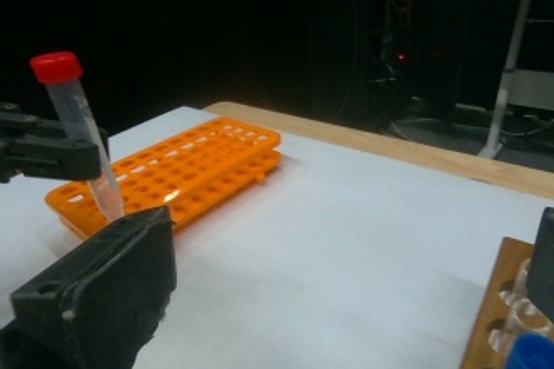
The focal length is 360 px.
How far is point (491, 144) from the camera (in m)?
1.650
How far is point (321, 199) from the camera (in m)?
0.417
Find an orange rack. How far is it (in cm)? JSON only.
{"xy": [189, 171], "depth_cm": 39.4}
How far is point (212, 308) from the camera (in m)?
0.299
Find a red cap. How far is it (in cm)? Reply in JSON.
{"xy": [57, 67], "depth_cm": 19.0}
